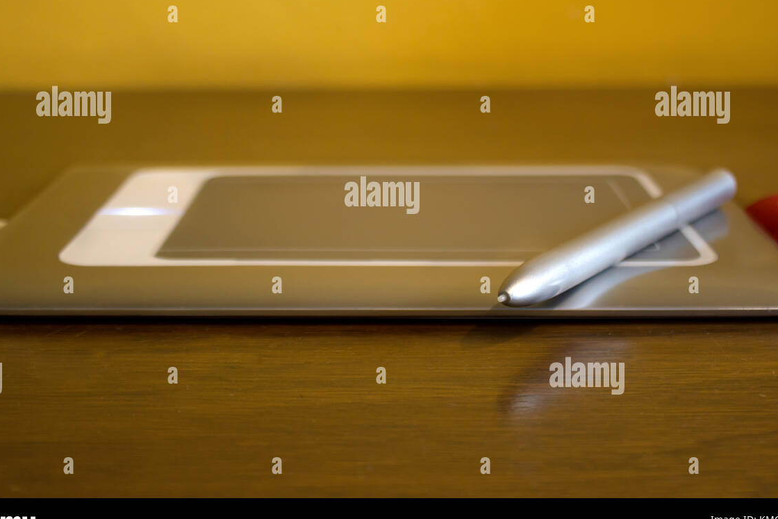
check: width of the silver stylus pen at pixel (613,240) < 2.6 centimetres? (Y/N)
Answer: Y
